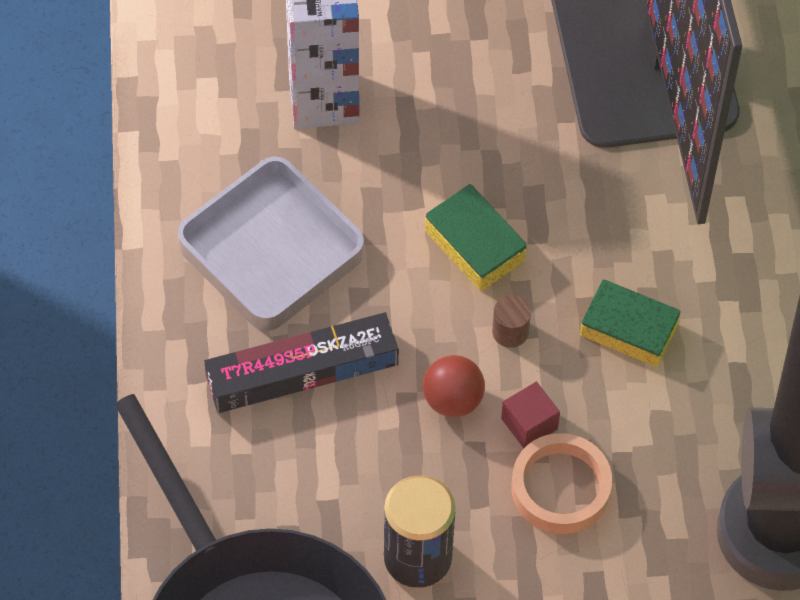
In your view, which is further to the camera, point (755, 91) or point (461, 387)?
point (755, 91)

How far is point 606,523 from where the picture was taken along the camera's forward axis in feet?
9.248

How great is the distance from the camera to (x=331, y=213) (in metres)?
2.961

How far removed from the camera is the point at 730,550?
9.098 ft

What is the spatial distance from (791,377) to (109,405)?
1.329 metres

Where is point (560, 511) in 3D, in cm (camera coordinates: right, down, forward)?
(15.7, 20.6, 282.4)

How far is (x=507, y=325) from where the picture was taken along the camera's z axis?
9.428 feet

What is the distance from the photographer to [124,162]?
9.868 ft

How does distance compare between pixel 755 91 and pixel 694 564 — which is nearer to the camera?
pixel 694 564

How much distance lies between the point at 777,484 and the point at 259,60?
78.4 centimetres

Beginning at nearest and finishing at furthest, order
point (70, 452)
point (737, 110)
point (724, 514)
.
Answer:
point (724, 514) → point (737, 110) → point (70, 452)

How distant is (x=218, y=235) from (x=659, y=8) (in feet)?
1.655

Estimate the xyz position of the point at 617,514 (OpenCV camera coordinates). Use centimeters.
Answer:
(21.2, 20.9, 282.3)

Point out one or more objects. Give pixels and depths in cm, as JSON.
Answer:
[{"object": "sponge", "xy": [630, 322], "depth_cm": 289.1}, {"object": "tray", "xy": [271, 243], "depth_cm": 296.0}]

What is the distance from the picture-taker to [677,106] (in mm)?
2905

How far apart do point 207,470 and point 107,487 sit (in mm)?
775

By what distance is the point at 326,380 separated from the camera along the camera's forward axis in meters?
2.879

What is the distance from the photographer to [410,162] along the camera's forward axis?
9.882 ft
